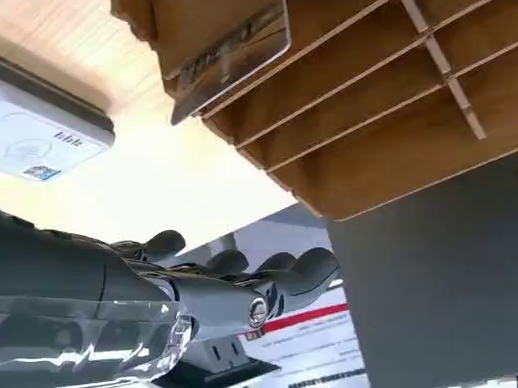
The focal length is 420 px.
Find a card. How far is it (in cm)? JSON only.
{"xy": [230, 61], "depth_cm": 16.2}
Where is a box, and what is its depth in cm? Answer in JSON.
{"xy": [403, 70], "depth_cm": 21.0}
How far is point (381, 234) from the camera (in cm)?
35.6
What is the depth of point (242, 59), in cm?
15.6
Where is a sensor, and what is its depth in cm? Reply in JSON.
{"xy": [18, 128], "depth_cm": 28.2}
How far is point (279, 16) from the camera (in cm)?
15.7
